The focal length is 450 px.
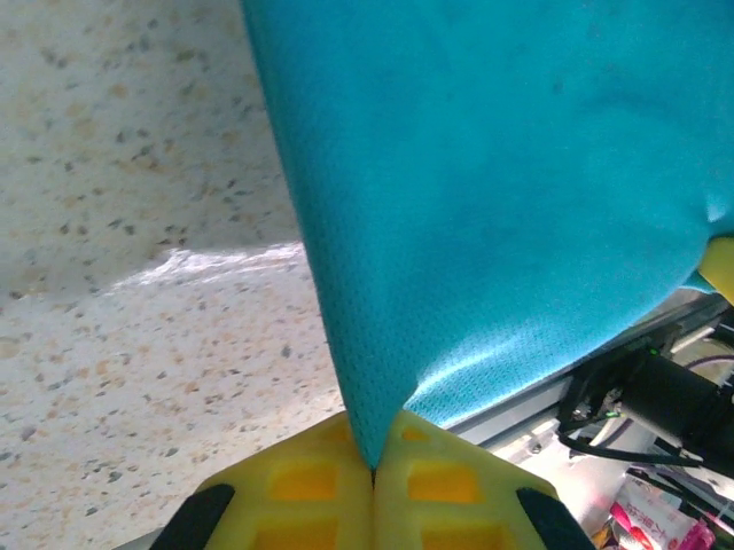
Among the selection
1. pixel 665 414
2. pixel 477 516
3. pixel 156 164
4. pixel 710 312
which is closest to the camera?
pixel 477 516

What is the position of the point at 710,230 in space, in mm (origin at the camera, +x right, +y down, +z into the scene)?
(145, -18, 187)

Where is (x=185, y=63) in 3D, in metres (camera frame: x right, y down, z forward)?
(-0.041, -0.047, 0.099)

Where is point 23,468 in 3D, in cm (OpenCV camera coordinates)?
(-9.0, 5.1, 11.5)

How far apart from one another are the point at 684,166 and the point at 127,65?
195 millimetres

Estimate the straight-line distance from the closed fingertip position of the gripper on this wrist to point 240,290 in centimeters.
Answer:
6.3

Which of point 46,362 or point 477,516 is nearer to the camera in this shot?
point 477,516

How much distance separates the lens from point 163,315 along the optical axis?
121mm

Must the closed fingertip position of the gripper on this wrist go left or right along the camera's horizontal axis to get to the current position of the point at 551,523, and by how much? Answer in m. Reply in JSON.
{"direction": "right", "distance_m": 0.022}

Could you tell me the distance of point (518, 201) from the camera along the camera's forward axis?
137 millimetres

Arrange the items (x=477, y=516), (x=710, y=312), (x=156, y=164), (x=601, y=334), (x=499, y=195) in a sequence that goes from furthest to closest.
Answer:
(x=710, y=312) > (x=601, y=334) > (x=499, y=195) > (x=156, y=164) > (x=477, y=516)

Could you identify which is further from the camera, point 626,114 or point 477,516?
point 626,114

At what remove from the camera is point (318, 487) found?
0.229 feet

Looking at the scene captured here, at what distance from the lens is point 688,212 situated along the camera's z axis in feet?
0.592

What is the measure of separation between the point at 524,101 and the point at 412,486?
0.116 m

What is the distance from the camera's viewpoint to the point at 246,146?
0.115 meters

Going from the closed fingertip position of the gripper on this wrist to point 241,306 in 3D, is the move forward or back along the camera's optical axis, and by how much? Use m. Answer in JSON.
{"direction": "forward", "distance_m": 0.042}

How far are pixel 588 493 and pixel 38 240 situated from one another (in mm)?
645

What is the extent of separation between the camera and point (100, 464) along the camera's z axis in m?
0.129

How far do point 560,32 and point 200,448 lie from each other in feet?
0.579

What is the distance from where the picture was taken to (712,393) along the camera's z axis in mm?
350

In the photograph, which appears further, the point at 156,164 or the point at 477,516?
the point at 156,164

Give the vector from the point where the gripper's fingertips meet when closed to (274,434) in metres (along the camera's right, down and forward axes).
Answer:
(-0.036, 0.026, 0.075)

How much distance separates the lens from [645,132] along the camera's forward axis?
0.166 m

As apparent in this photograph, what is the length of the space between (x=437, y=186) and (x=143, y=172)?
0.235ft

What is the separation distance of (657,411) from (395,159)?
0.374 metres

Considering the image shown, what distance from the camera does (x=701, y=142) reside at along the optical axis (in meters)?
0.178
